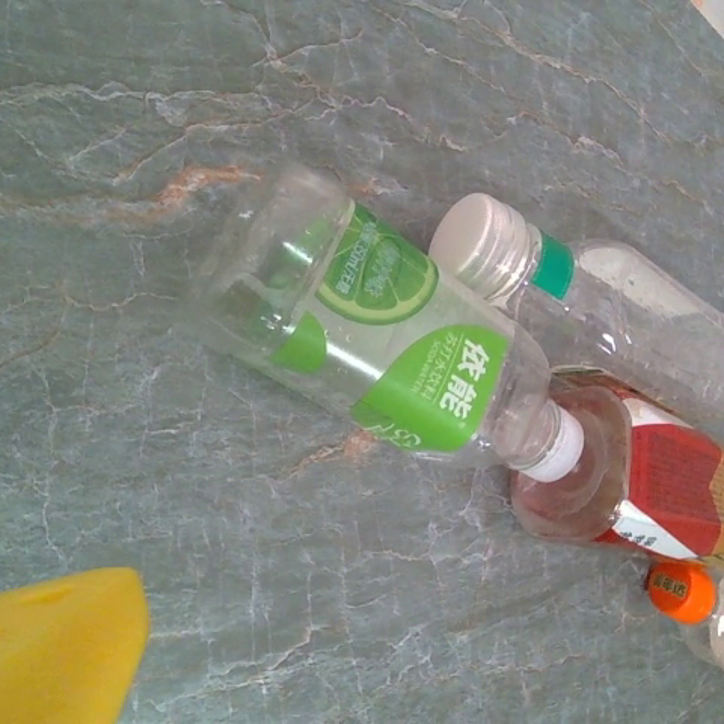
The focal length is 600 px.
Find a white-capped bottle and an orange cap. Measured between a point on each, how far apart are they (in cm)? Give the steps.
White-capped bottle: pixel (599, 294), depth ~ 24.5 cm
Orange cap: pixel (677, 592), depth ~ 31.3 cm
Offset across the image ~ 16.2 cm
Depth offset = 31.3 - 24.5 = 6.8 cm
Straight-line distance = sqrt(offset across the image**2 + depth offset**2) = sqrt(16.2**2 + 6.8**2) = 17.6 cm
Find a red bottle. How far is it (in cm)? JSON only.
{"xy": [662, 490], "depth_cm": 24.0}
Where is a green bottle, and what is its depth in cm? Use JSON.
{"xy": [359, 347], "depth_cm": 17.7}
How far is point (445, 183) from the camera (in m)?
0.268
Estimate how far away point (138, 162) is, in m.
0.195
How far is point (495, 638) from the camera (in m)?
0.271
